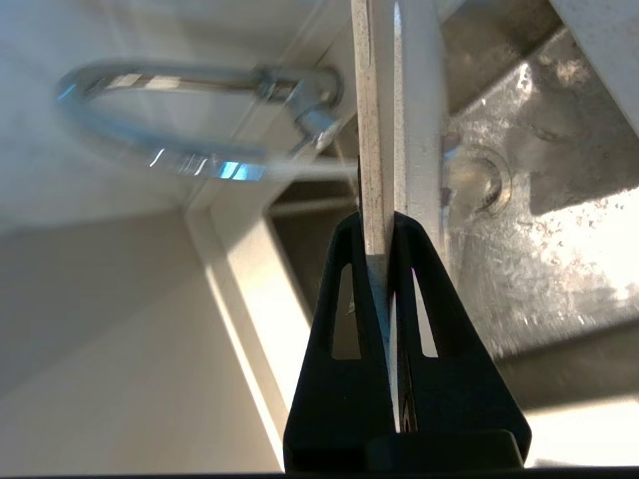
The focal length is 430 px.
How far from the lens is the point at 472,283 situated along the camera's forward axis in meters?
0.692

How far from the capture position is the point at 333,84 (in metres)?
0.567

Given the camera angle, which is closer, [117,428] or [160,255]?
[117,428]

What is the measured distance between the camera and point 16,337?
0.666 m

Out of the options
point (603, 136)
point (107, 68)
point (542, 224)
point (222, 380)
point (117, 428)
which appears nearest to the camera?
point (107, 68)

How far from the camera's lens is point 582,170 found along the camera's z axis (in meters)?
0.541

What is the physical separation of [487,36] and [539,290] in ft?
1.157

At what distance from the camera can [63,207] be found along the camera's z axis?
0.708 metres

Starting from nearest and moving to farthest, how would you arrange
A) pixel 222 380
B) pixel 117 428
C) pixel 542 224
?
pixel 542 224 < pixel 117 428 < pixel 222 380

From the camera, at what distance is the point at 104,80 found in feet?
1.130

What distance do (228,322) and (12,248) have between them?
1.245 feet

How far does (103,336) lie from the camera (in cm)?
72.8

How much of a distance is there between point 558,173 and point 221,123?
0.488 meters

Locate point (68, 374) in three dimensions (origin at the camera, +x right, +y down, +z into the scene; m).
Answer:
(-0.393, 0.212, 0.678)

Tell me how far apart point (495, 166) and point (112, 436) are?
0.724m

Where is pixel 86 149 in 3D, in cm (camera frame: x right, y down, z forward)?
(-31.9, -12.4, 59.4)

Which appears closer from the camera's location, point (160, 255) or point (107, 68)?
point (107, 68)

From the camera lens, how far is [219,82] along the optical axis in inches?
19.16

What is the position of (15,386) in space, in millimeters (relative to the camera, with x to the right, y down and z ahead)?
(-447, 216, 638)

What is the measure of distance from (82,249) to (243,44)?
1.585 ft

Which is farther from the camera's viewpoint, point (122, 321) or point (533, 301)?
point (122, 321)

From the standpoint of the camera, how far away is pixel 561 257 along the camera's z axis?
0.575 metres

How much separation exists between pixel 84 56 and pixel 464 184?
547 mm
